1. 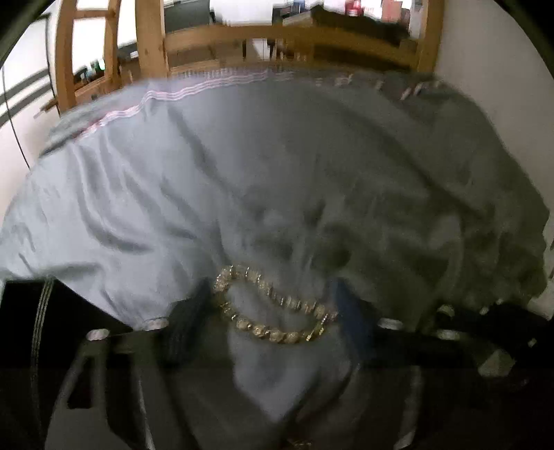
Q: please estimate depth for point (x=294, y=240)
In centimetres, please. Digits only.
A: 14.9
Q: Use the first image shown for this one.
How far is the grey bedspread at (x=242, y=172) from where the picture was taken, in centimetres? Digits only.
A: 17.7
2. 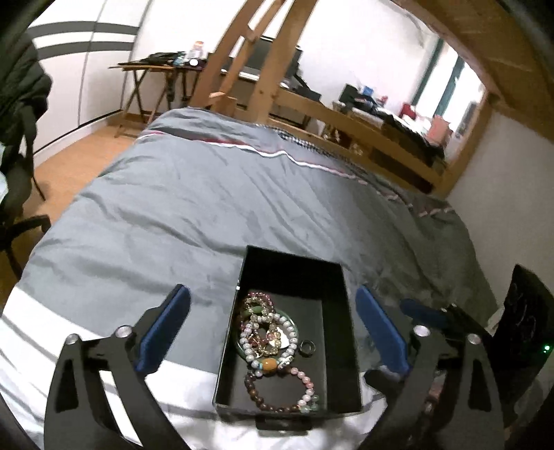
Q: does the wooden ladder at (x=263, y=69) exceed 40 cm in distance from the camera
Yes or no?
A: Yes
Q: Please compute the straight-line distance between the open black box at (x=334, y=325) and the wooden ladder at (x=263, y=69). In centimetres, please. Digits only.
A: 86.5
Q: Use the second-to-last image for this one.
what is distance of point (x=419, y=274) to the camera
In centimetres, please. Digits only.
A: 13.1
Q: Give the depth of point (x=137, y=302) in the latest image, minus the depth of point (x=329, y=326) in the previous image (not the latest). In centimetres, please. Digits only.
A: 6.4
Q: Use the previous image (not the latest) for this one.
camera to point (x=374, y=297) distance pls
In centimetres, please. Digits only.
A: 12.5
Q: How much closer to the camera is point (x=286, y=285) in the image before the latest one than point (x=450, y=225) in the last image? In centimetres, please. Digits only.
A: 43.8
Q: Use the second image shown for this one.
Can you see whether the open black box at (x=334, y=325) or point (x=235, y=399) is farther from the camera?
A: open black box at (x=334, y=325)
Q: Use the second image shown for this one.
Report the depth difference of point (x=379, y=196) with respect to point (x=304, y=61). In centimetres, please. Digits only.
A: -93.7
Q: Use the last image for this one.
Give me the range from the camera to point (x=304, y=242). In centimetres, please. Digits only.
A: 33.9
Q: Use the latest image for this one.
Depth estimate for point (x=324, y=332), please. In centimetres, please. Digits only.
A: 23.4
